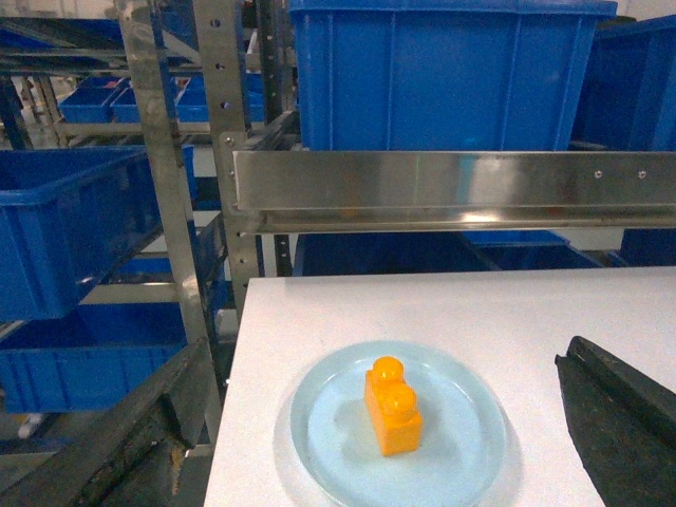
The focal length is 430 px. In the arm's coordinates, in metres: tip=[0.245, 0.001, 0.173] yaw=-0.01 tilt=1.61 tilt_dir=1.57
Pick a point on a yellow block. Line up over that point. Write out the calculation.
Yellow block: pixel (393, 407)
Where the gripper would land: below the image
Gap right in the image: about 0.025 m
Gap up in the image: about 0.157 m
Image right, in the arm's axes = (cos(yaw), sin(yaw)) = (cos(-0.01), sin(-0.01)) = (1.000, -0.010)
Image up, in the arm's axes = (-sin(yaw), cos(yaw)) = (0.010, 1.000)
Move = gap right * image right + gap up * image up = 0.025 * (1.000, -0.010) + 0.157 * (0.010, 1.000) = (0.027, 0.157) m
Goal = tip + move = (0.245, 0.001) + (0.027, 0.157) = (0.272, 0.158) m
Length of the move = sqrt(0.027^2 + 0.157^2) = 0.159 m
Lined up before the move (within 0.02 m)? 0.159 >= 0.02, so no
